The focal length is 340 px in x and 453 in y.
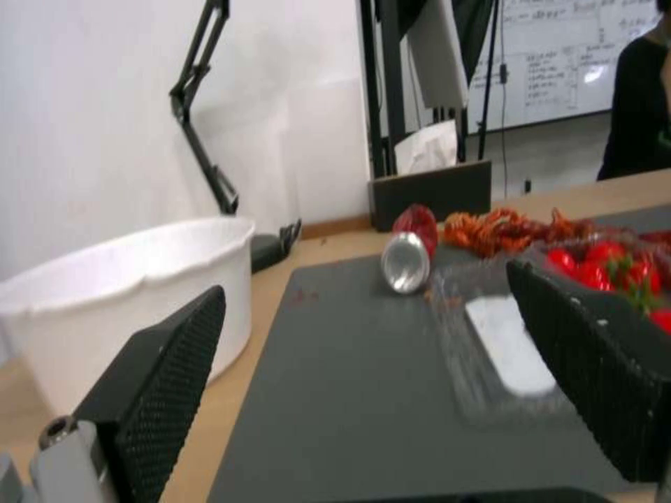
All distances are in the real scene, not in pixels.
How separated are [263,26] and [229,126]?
0.168 meters

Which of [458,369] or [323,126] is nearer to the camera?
[458,369]

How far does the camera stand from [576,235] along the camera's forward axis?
1.316 feet

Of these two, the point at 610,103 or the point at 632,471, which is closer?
the point at 632,471

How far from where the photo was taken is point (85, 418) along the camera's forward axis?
6.8 centimetres

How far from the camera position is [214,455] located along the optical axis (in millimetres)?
234

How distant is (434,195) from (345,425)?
1.578 ft

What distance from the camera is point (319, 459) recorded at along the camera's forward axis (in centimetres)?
21.3

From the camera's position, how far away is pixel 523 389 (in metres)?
0.228

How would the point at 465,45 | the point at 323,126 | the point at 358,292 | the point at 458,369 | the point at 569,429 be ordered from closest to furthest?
the point at 569,429
the point at 458,369
the point at 358,292
the point at 323,126
the point at 465,45

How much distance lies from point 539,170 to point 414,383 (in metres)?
2.869

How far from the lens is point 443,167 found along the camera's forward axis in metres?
0.680

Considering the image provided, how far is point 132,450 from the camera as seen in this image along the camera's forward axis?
0.230 ft

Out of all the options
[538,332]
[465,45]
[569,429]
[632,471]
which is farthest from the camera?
[465,45]

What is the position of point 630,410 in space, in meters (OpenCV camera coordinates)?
(0.062, 0.024, 0.071)

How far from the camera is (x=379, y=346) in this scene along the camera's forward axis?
0.310 m

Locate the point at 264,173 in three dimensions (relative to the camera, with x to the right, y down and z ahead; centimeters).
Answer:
(-15.2, -13.6, 74.1)

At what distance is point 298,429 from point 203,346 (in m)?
0.155

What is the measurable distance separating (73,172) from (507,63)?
2513 mm

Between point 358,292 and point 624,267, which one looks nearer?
point 624,267

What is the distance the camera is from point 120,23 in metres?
0.688

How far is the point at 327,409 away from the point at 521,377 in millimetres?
139

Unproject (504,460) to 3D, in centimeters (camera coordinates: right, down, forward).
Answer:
(9.5, 8.5, 19.0)
